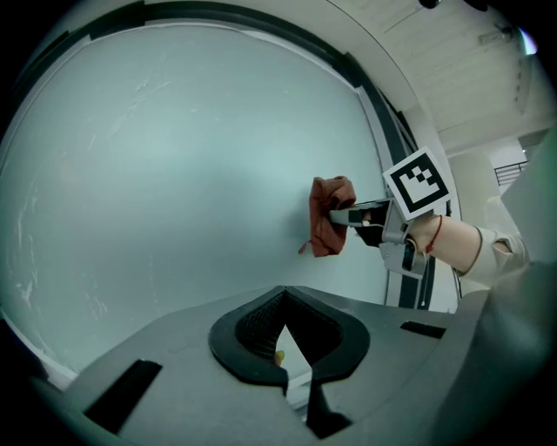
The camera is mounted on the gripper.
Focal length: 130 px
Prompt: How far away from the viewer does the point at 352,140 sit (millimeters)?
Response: 372 millimeters

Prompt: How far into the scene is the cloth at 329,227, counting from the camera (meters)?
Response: 0.228 meters

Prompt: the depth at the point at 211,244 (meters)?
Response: 0.176 meters

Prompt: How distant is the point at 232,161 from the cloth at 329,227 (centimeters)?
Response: 20.2 centimeters

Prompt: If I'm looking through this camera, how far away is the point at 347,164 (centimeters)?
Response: 33.7 centimeters

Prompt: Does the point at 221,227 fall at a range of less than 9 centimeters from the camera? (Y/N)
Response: N

